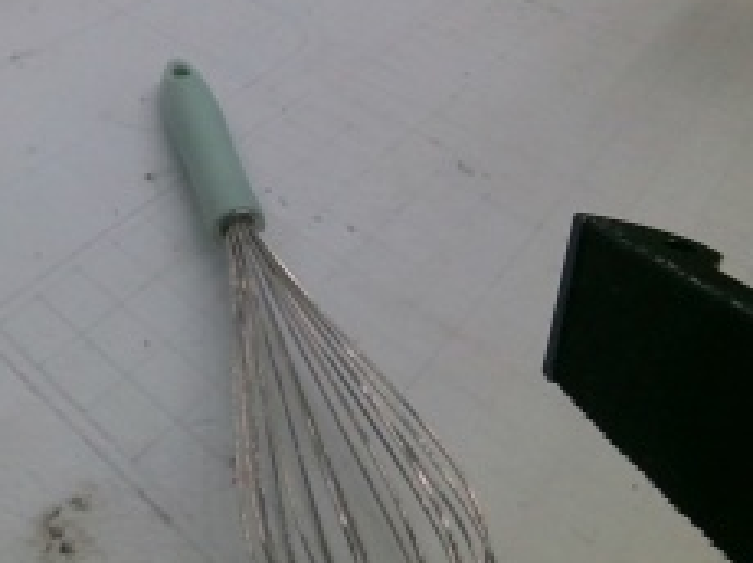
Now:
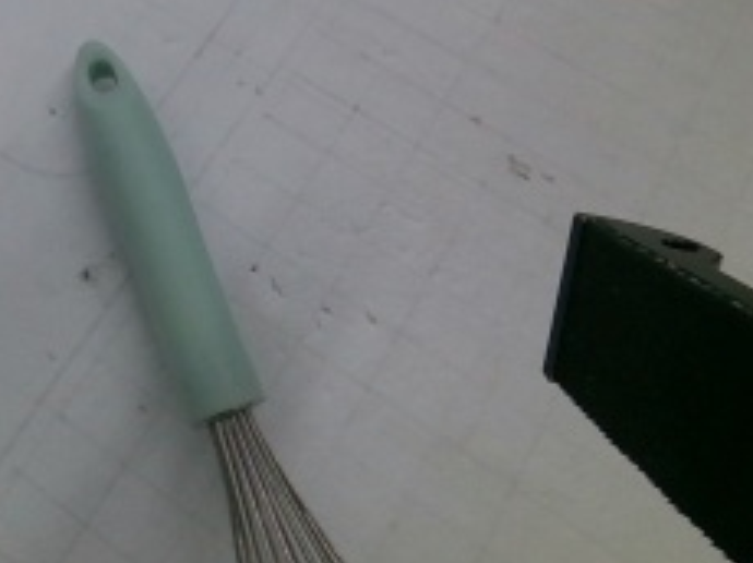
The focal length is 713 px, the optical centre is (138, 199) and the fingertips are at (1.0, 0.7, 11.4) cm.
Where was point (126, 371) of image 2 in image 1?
[168, 228]
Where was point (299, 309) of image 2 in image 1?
[298, 216]
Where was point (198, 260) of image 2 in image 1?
[229, 149]
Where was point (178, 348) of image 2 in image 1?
[208, 185]
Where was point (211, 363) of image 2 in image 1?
[229, 189]
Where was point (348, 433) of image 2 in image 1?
[328, 283]
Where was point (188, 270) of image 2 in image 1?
[221, 151]
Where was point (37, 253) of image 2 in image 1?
[118, 163]
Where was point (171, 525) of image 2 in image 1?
[184, 314]
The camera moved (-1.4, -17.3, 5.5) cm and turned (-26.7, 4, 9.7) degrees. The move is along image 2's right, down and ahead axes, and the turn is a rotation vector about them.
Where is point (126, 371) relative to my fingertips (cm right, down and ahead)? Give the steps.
Match in image 1: (168, 228)
Lens distortion: small
Corrected for the turn = (168, 228) rotated by (26.7, -4, -9.7) degrees = (92, -124)
Shift in y = -124 - 371 = -495 px
Pixels from centre = -124 - 199 = -323 px
Depth = (focal length * move down - pixels from centre * move ahead) / shift = (713 * (-17.3) - (-323) * 5.5) / (-495) = (-12334.9 - (-1776.5)) / (-495) = -10558.4 / (-495) = 21.3 cm
Right of the camera = (x - centre x) * depth / focal length = (126 - 138) * 21.3 / 713 = -0.4 cm
Down from the camera = (y - centre y) * depth / focal length = (371 - 199) * 21.3 / 713 = 5.1 cm
From the fingertips = (right, down, depth) - fingertips = (-0.4, 5.1, 21.3) - (1.0, 0.7, 11.4) = (-1.4, 4.4, 9.9) cm
Is that point where the fingertips would close? no
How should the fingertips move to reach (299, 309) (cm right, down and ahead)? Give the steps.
Match in image 1: (298, 216)
Lens distortion: small
Corrected for the turn = (298, 216) rotated by (26.7, -4, -9.7) degrees = (231, -162)
Shift in y = -162 - 309 = -471 px
Pixels from centre = -162 - 199 = -361 px
Depth = (focal length * move down - pixels from centre * move ahead) / shift = (713 * (-17.3) - (-361) * 5.5) / (-471) = (-12334.9 - (-1985.5)) / (-471) = -10349.4 / (-471) = 22.0 cm
Right of the camera = (x - centre x) * depth / focal length = (299 - 138) * 22.0 / 713 = 5.0 cm
Down from the camera = (y - centre y) * depth / focal length = (309 - 199) * 22.0 / 713 = 3.4 cm
From the fingertips = (right, down, depth) - fingertips = (5.0, 3.4, 22.0) - (1.0, 0.7, 11.4) = (4.0, 2.7, 10.6) cm
Is that point where the fingertips would close? no
